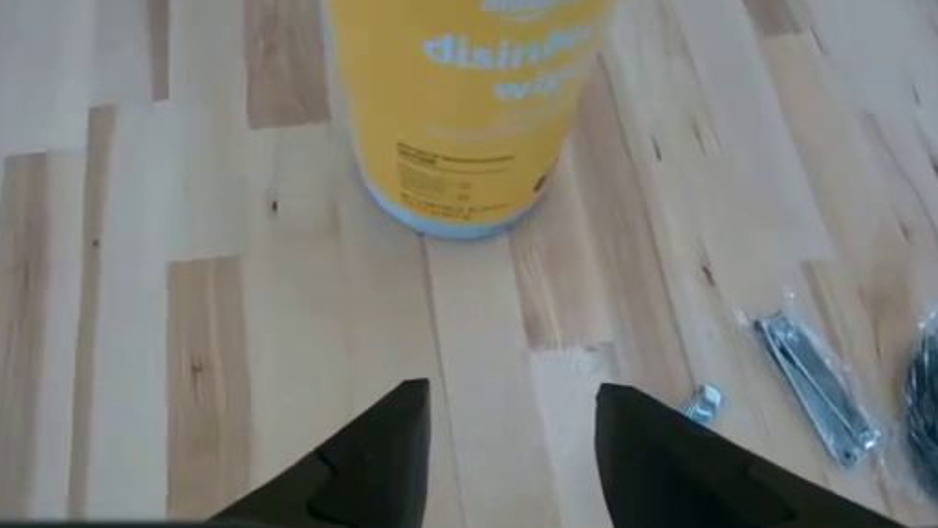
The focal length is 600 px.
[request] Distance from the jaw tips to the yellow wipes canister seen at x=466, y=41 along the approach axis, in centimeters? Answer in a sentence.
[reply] Ignoring sideways offset, the yellow wipes canister seen at x=466, y=41 is ahead of the fingertips along the approach axis by 9.7 centimeters.
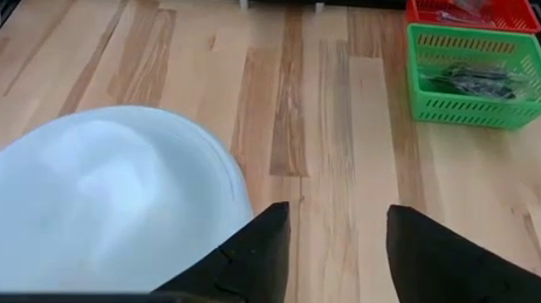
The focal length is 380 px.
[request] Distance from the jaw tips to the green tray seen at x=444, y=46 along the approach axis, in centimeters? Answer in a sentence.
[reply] Ignoring sideways offset, the green tray seen at x=444, y=46 is ahead of the fingertips along the approach axis by 38.4 centimeters.
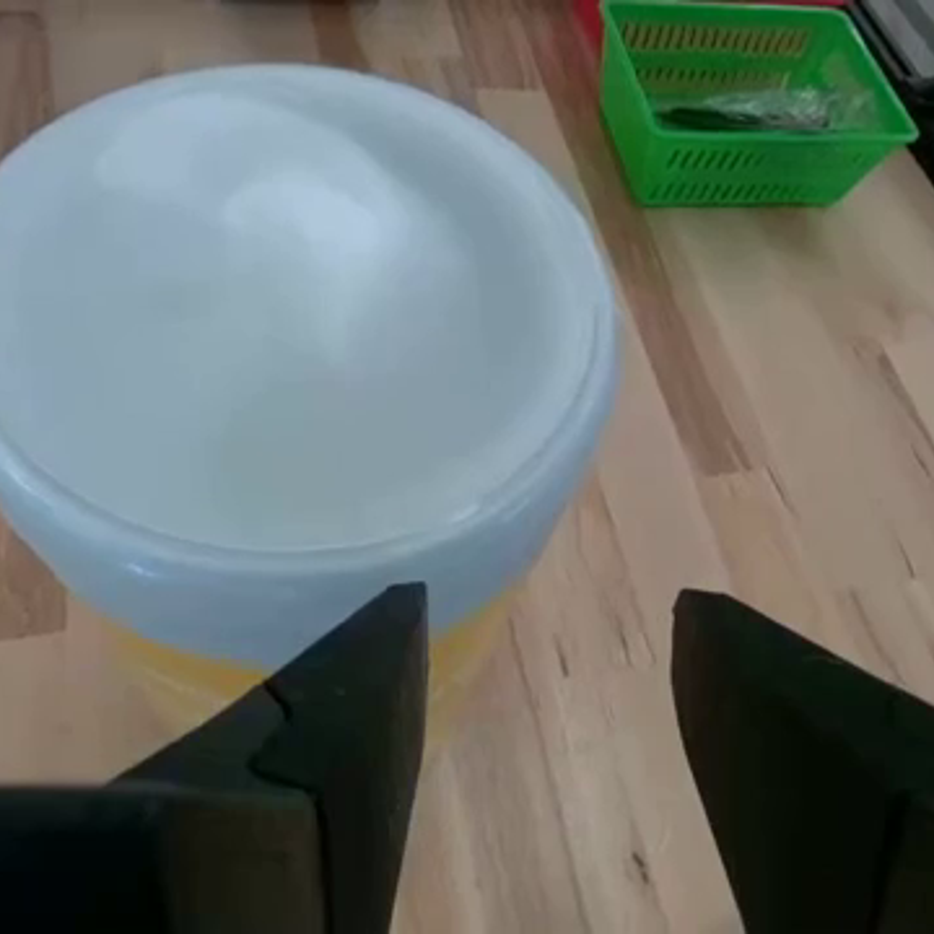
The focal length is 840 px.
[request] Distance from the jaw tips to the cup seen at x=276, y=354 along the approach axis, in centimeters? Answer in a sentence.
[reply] Ignoring sideways offset, the cup seen at x=276, y=354 is ahead of the fingertips along the approach axis by 2.7 centimeters.
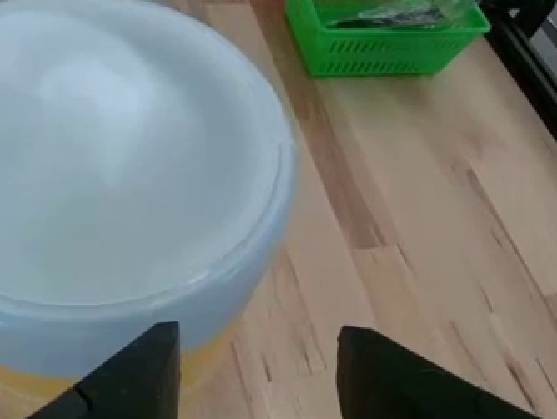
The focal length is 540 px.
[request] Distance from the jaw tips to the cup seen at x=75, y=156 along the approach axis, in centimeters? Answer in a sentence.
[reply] Ignoring sideways offset, the cup seen at x=75, y=156 is ahead of the fingertips along the approach axis by 3.2 centimeters.
